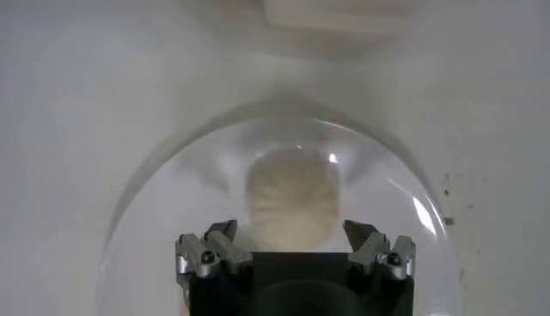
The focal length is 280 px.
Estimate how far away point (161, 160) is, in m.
0.254
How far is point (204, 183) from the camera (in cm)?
24.0
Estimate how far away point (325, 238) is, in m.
0.263
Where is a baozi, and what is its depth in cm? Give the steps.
Pixel: (292, 201)
Endpoints: (246, 198), (339, 198)
Size in the image = 339 − 246 = 93 px
Actual size ≈ 8.6 cm
Depth = focal length × actual size / size in the image = 280 × 8.6 / 93 = 25.9 cm
